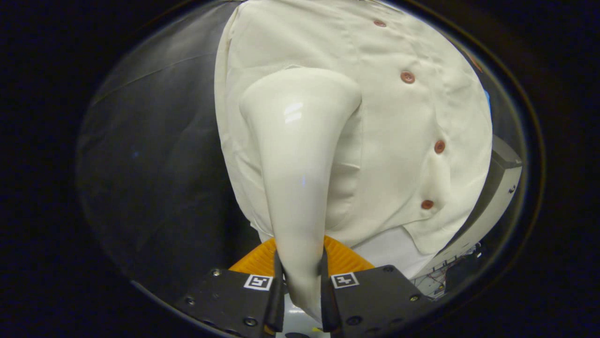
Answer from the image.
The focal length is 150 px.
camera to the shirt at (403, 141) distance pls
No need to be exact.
Its depth is about 127 mm.
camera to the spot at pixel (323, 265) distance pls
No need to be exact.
Its depth is about 86 mm.
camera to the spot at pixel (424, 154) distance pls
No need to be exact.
Its depth is about 126 mm.
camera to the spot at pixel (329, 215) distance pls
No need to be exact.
Its depth is about 192 mm.
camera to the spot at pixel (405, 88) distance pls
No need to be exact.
Its depth is about 101 mm.
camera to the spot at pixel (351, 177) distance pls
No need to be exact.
Its depth is about 161 mm.
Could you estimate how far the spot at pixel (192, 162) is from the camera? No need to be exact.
Around 267 mm.
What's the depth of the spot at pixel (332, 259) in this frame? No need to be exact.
Close to 94 mm.
